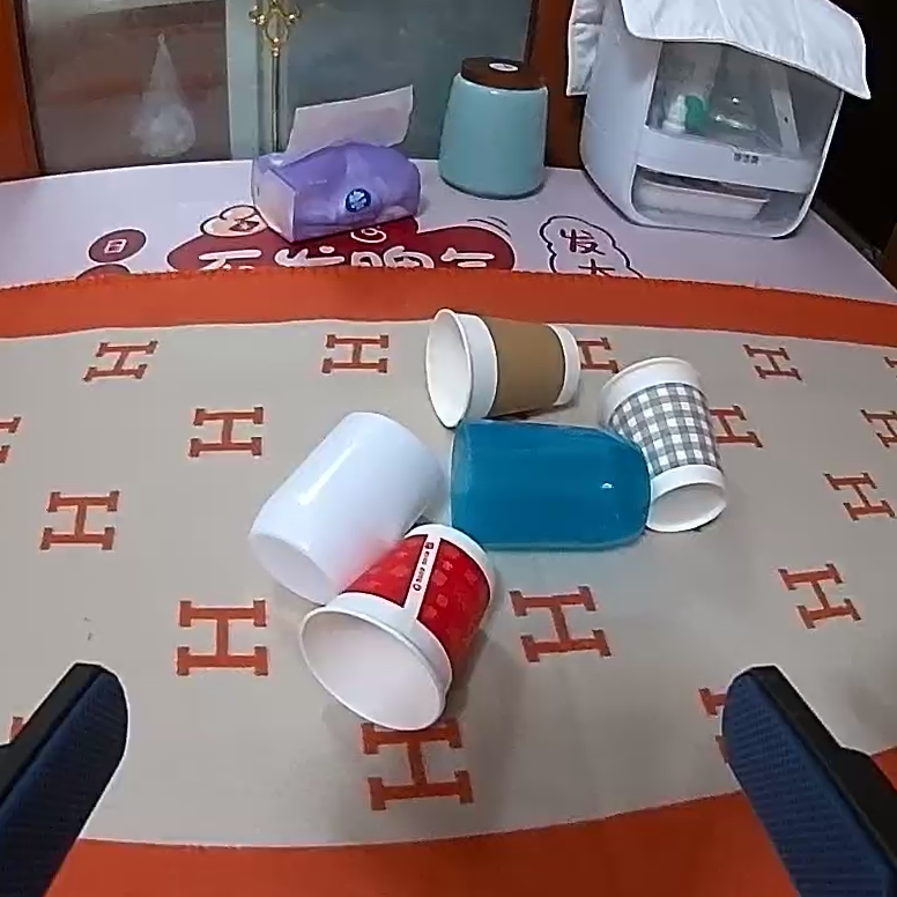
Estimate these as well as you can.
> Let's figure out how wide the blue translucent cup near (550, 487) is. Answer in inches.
2.7 in
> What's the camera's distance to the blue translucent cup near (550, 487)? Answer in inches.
14.3 in
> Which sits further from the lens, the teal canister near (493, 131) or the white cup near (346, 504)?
the teal canister
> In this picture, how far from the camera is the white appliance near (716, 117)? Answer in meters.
0.613 m
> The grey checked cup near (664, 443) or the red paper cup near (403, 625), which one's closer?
the red paper cup
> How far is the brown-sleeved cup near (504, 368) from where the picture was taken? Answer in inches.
16.6 in
